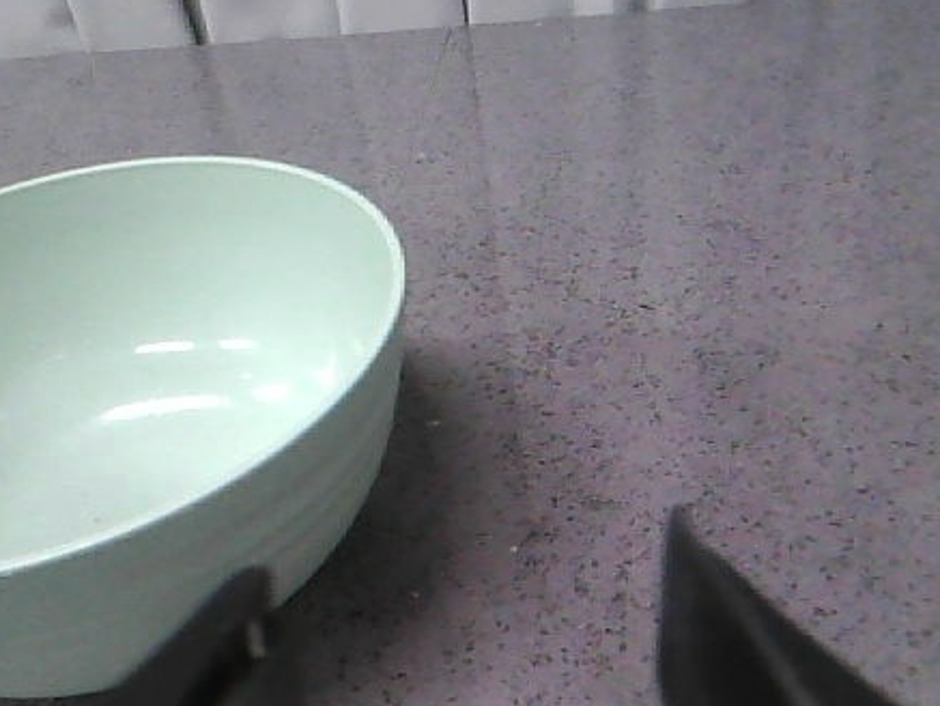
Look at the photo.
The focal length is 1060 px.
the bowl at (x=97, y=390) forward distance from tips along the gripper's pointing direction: 26 cm
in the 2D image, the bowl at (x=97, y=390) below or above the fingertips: above
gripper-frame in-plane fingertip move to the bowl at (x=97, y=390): left by 13 cm, then down by 8 cm
